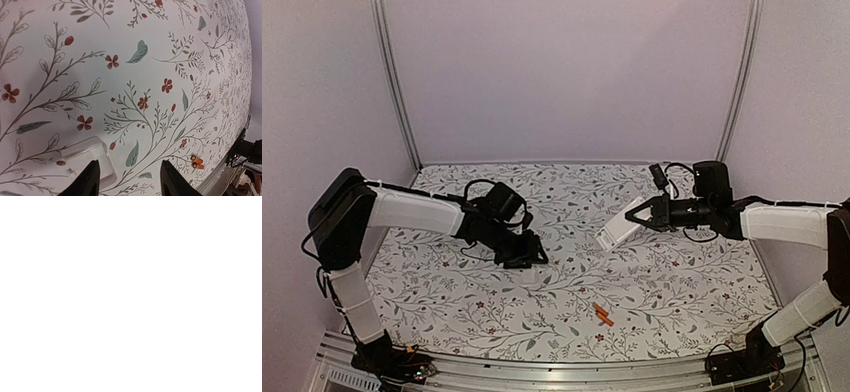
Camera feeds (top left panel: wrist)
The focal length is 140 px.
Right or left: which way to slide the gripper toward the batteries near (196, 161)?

Right.

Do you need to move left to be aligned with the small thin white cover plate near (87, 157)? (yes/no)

Yes.

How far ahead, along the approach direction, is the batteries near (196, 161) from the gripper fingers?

8.5 centimeters.

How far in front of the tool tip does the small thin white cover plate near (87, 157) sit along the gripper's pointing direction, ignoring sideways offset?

1.6 centimeters.

